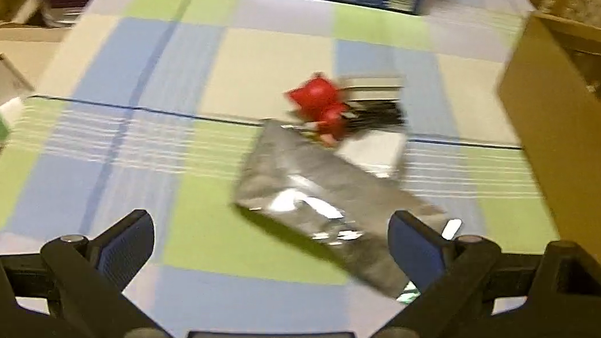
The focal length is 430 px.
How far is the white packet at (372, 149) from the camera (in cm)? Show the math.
Physical size ~ 5.9 cm
Edges: (340, 144), (403, 155)
Apparent size = sqrt((403 - 340)**2 + (155 - 144)**2) = 64 px
Depth = focal length * physical size / apparent size = 430 * 5.9 / 64 = 39.6 cm
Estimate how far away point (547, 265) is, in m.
0.074
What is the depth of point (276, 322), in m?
0.284
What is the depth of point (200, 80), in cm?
47.1
